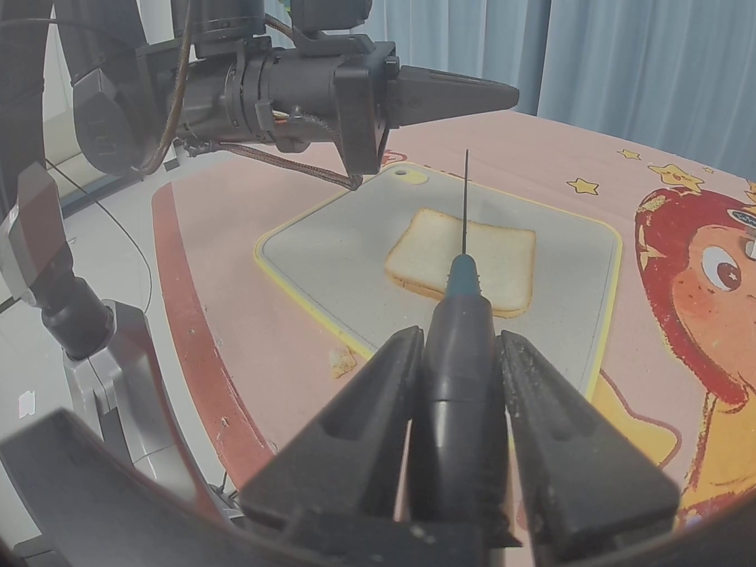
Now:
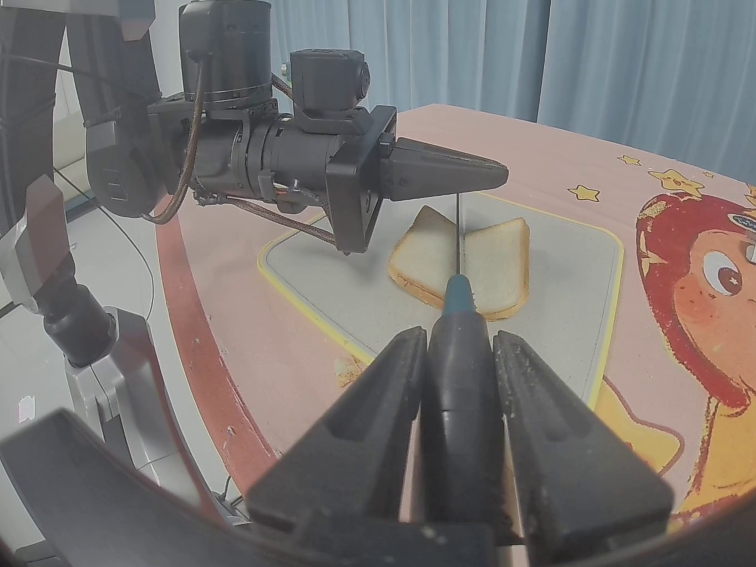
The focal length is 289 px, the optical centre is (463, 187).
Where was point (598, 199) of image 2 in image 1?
[597, 192]
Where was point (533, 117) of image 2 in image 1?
[533, 110]
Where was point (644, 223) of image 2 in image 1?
[643, 217]
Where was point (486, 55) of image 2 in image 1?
[486, 47]
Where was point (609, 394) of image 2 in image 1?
[606, 387]
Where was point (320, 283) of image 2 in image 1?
[317, 274]
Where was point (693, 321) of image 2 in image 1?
[691, 316]
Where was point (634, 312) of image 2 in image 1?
[632, 305]
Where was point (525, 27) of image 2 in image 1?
[526, 20]
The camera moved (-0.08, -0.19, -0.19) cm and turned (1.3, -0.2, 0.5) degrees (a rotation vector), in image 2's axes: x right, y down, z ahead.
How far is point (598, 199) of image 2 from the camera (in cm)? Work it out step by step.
Same point in image 1: (597, 192)
Lens distortion: too large to triangulate
Depth by eye ≈ 30.4 cm
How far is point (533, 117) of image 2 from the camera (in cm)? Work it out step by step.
Same point in image 1: (533, 110)
Lens distortion: small
Without the rotation = (533, 110) rotated by (-1.3, 0.2, -0.5) degrees = (533, 116)
Parallax in y = 116 - 117 = -1 px, too small to triangulate
Depth by eye ≈ 107.8 cm
